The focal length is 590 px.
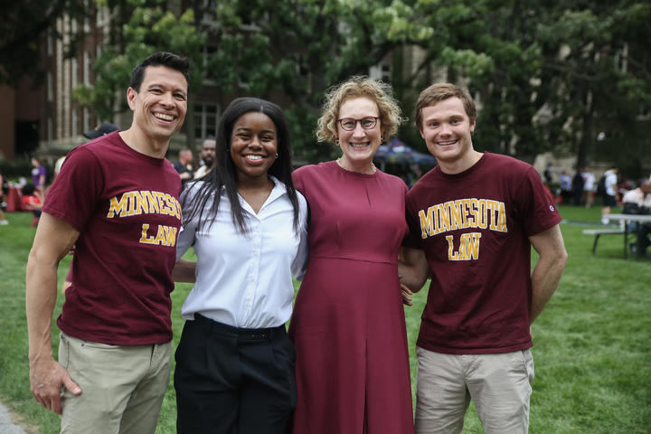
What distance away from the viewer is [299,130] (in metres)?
18.8

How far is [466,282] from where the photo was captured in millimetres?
2797

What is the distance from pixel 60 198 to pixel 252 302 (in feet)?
2.88

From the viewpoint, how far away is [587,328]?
6.91 meters

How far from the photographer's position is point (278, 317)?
8.70 ft

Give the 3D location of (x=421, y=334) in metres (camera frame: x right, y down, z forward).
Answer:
(0.48, 0.59, 2.96)

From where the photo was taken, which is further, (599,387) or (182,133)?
(182,133)

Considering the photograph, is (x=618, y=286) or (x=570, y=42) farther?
(x=570, y=42)

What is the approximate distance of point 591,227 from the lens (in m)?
17.6

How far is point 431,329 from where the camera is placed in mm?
2893

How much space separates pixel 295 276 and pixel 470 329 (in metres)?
0.94

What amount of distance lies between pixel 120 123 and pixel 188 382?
2658 centimetres

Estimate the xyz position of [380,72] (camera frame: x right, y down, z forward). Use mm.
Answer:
(3280, -8647, 35562)

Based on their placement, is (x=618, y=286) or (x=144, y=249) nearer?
(x=144, y=249)

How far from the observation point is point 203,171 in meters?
8.24

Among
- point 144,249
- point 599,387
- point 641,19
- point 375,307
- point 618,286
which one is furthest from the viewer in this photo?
point 641,19

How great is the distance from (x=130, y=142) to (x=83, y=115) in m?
36.8

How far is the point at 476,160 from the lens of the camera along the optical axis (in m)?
2.92

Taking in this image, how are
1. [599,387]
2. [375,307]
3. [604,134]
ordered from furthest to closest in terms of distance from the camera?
[604,134] > [599,387] > [375,307]

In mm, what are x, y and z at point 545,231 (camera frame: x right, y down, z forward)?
(1051, 71, 2832)

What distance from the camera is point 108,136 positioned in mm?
2529

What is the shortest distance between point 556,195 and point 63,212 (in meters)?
29.9

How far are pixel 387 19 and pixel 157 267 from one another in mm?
14586
